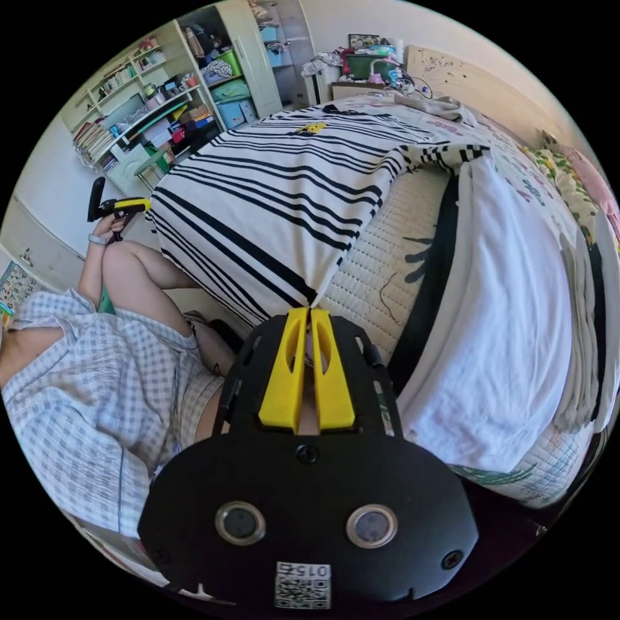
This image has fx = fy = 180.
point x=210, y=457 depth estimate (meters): 0.041
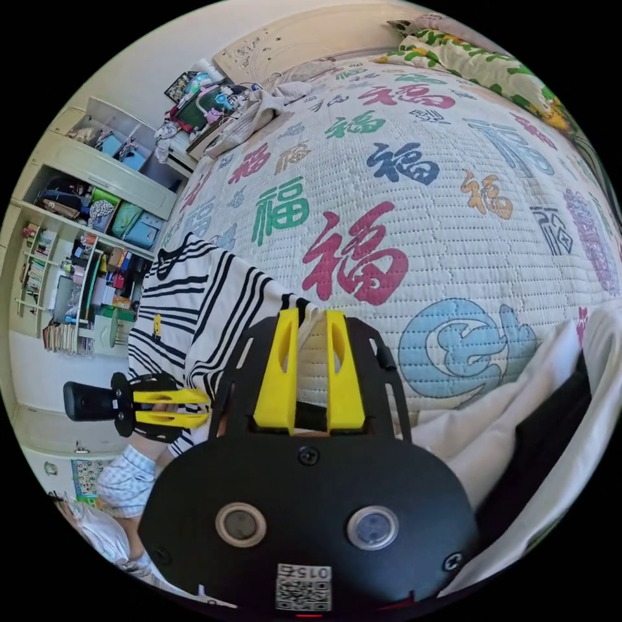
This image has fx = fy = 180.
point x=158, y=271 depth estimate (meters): 0.398
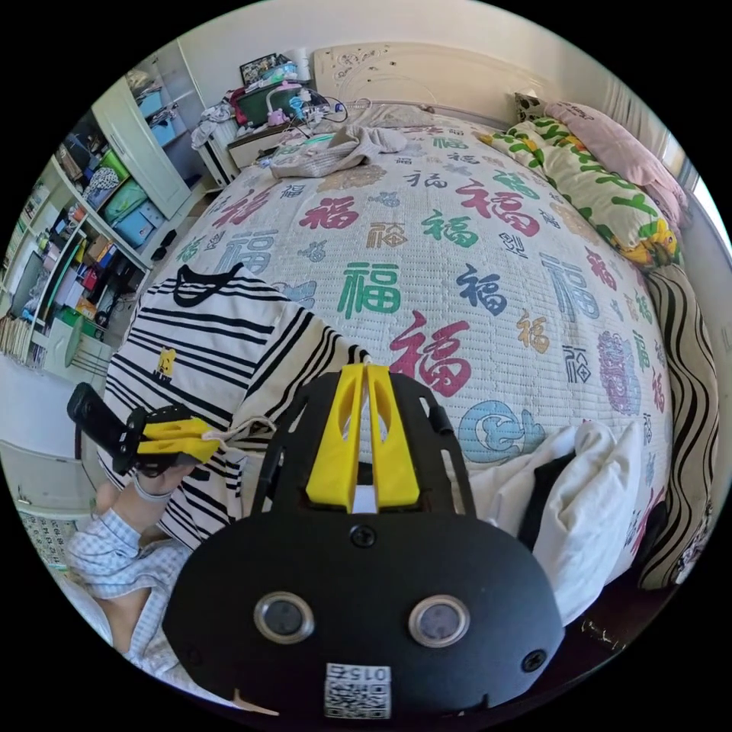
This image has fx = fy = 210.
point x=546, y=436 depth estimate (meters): 0.219
